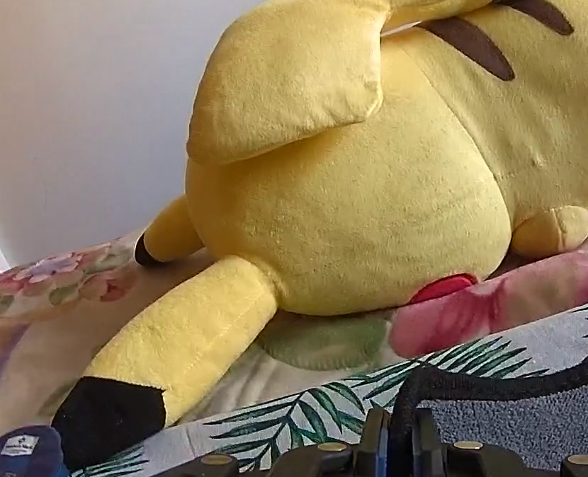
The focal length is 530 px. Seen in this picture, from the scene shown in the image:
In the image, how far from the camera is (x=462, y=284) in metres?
0.317

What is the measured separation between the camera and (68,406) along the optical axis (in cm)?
25.7

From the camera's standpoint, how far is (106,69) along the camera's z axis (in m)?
1.288

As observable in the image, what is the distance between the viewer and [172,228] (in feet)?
1.580

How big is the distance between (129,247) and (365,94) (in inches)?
16.09

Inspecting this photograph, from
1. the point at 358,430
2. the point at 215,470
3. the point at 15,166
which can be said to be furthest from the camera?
the point at 15,166

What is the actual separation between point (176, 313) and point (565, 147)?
0.858 ft

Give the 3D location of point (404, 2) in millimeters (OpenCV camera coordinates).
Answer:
(66, -157, 318)

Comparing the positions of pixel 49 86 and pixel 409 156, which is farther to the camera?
pixel 49 86

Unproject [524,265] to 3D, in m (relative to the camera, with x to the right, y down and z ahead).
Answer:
(0.154, 0.017, 0.331)

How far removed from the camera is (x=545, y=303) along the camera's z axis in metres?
0.282

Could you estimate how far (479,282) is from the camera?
0.322 metres

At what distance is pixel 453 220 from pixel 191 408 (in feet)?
0.609

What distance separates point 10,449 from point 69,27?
4.399 feet

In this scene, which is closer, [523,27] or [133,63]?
[523,27]

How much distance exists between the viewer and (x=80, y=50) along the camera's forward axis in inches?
49.82

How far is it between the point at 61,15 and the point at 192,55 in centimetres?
40.1

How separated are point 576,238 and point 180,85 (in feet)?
3.826

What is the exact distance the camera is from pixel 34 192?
142.3 centimetres

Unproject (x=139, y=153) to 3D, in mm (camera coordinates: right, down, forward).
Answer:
(-424, -234, 1377)

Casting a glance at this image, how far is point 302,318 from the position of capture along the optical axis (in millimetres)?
335

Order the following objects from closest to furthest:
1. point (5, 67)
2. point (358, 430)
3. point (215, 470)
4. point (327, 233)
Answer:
point (215, 470)
point (358, 430)
point (327, 233)
point (5, 67)

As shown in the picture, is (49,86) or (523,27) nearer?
(523,27)
